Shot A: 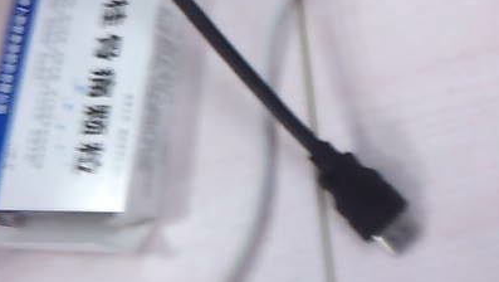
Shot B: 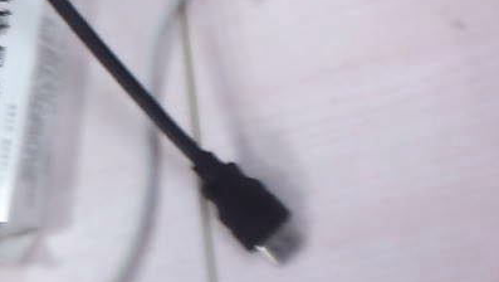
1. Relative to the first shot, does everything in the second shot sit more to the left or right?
left
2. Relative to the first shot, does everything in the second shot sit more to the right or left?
left
